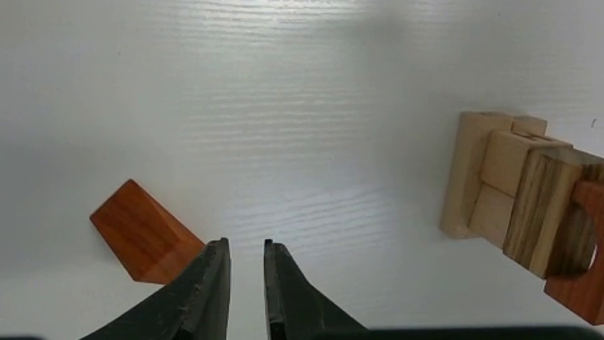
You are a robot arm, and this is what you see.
Is the reddish-orange block located at <154, 246> right of the gripper or left of it?
Answer: left
If the gripper moves 3cm in the direction it points, is it still short of the reddish-orange block located at <154, 246>, or not? Reply YES or NO.
Answer: YES.
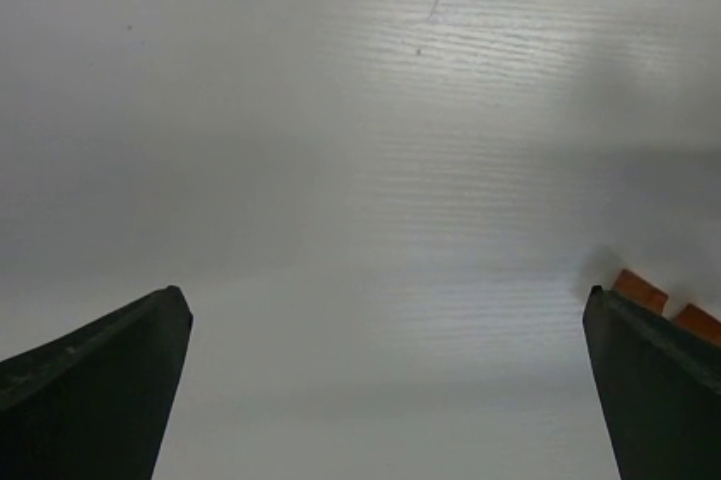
Is the smaller block located at <633, 279> right of the gripper or left of it?
Answer: right
If the gripper moves 20cm in the direction it points, is it still short of the smaller block located at <633, 279>, or not? Reply YES or NO.
Answer: NO.
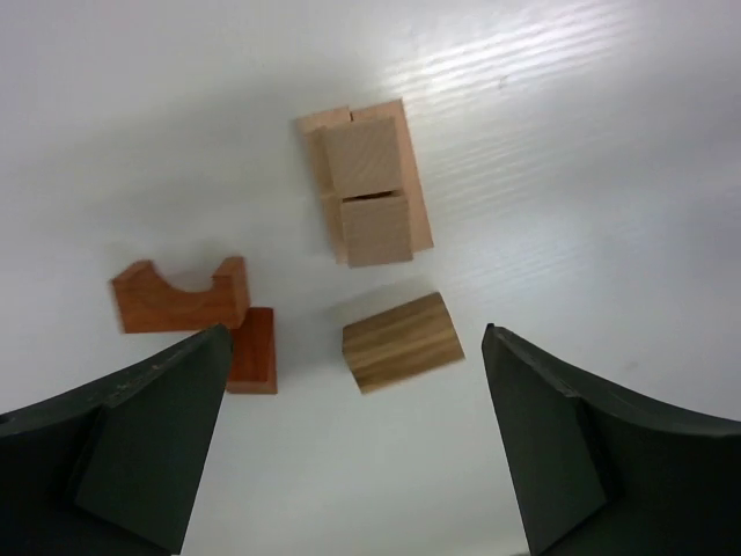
Is the grainy tan block located at <408, 341> right of the gripper or left of it?
Answer: right
If the gripper moves 12cm in the direction it points, is it still short of the smaller block located at <364, 159>, or not? Reply YES or NO.
Answer: NO.
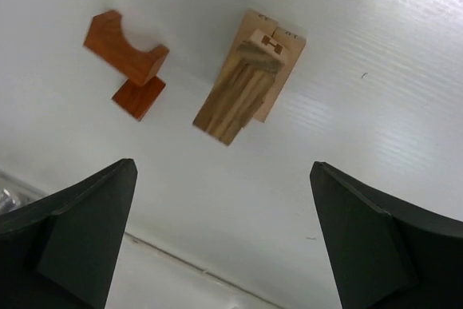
Is the reddish-orange wood block located at <136, 99> right of the gripper or left of it?
Answer: left
If the gripper moves 20cm in the direction it points, is it still short of the reddish-orange wood block located at <136, 99>, or not? Reply YES or NO.
Answer: NO.
